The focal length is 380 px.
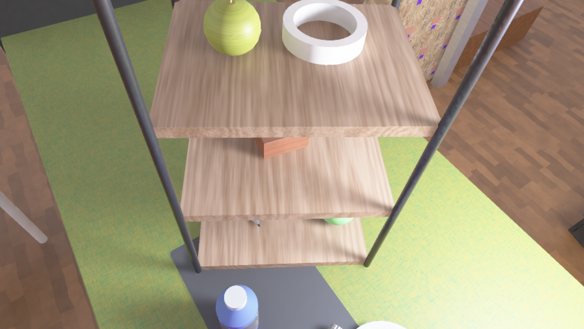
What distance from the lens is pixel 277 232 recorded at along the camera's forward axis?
696mm

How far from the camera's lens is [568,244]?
1.42m

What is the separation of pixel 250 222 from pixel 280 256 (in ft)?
0.29

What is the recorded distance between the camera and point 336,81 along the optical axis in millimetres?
424

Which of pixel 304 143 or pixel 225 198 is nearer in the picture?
pixel 225 198

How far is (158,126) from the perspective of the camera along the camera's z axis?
0.37m

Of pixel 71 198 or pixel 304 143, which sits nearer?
pixel 304 143

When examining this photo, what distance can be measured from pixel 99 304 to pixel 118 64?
476mm

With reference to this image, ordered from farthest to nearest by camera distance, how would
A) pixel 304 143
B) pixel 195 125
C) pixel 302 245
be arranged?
pixel 302 245, pixel 304 143, pixel 195 125

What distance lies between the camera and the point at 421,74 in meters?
0.44

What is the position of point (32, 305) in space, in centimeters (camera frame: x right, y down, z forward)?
(-80.6, 43.6, 118.1)

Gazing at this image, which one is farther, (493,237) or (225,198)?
(493,237)

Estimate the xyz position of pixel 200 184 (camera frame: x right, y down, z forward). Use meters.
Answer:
(-0.130, 0.028, 0.541)

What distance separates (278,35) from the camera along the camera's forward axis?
1.539 ft

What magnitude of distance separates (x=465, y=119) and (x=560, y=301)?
1256 mm

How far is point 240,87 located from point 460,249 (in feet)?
1.78

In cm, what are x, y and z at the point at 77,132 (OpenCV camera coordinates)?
(-46.6, -6.9, 82.9)

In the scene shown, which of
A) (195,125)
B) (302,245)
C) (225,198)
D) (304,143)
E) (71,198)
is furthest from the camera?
(71,198)

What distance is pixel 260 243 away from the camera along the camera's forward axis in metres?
0.68

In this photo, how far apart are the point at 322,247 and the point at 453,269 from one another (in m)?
0.24

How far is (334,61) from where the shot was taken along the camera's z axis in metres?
0.44

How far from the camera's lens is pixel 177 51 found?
43.9 cm

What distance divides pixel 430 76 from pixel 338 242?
1491 millimetres
